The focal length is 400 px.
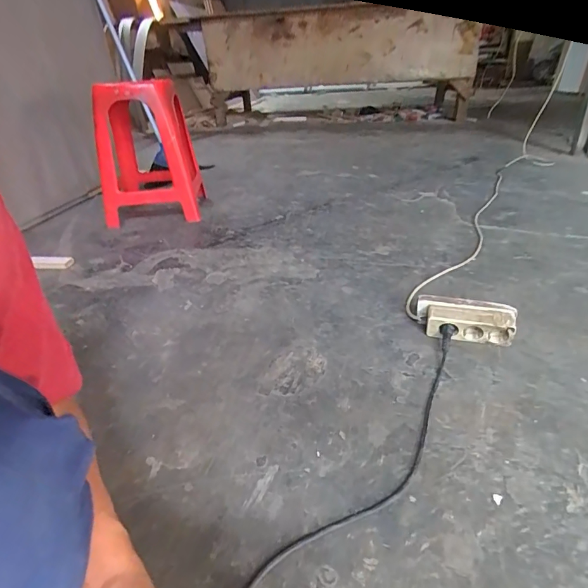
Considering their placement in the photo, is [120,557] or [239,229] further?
[239,229]

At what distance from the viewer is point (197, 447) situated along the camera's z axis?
614 millimetres

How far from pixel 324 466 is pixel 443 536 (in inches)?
6.77

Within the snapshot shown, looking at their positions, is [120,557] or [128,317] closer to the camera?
[120,557]

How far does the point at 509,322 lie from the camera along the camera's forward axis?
738mm

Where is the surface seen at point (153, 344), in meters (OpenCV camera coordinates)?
(-0.293, 0.105, 0.829)

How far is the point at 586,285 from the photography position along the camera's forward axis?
3.035ft

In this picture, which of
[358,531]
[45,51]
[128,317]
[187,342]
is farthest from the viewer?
[45,51]

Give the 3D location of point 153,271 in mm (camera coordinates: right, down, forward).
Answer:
(-390, -63, 1108)

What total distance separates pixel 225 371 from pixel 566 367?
61.6 centimetres

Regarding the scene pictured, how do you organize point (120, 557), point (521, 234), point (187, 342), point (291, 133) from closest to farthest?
point (120, 557) → point (187, 342) → point (521, 234) → point (291, 133)

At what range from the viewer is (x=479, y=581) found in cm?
44.3

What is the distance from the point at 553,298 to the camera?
0.89 m

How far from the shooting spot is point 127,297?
1.00 meters

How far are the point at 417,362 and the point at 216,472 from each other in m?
0.40

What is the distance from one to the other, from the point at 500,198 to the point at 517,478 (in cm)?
124.3

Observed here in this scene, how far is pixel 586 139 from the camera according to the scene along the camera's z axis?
202.2 cm

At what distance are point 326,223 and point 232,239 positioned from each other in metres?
0.32

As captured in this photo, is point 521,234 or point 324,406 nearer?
point 324,406

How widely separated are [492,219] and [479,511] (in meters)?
1.06

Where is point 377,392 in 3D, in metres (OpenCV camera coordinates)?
(0.145, 0.172, 0.693)

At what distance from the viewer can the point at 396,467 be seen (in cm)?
56.6

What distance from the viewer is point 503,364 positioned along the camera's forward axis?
722mm
